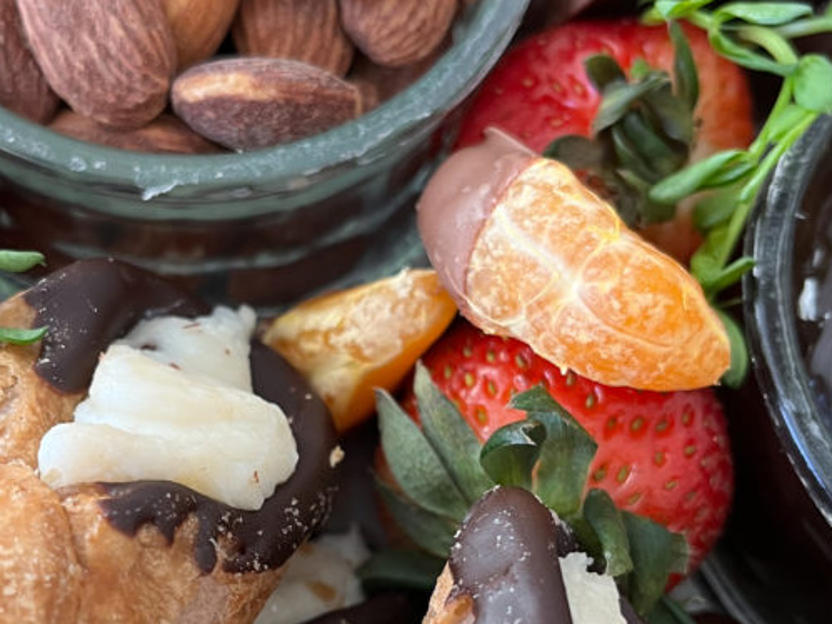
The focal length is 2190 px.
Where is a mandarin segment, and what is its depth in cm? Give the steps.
Location: (564, 271)
Edges: (434, 179), (721, 377)
Size in pixels = √((721 − 434)² + (377 − 179)²) = 349 px
Physical size ≈ 3.1 cm
Depth = focal length × physical size / size in pixels = 2190 × 3.1 / 349 = 19.5 cm
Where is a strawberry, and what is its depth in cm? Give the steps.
Location: (621, 424)
Edges: (436, 342), (729, 493)
Size in pixels = √((729 − 436)² + (493 − 342)²) = 330 px
Physical size ≈ 3.2 cm
Depth = focal length × physical size / size in pixels = 2190 × 3.2 / 330 = 21.2 cm
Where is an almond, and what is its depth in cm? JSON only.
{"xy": [89, 12], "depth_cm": 20.0}
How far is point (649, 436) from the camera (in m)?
0.21
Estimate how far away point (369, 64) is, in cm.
21.7
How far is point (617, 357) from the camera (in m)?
0.20
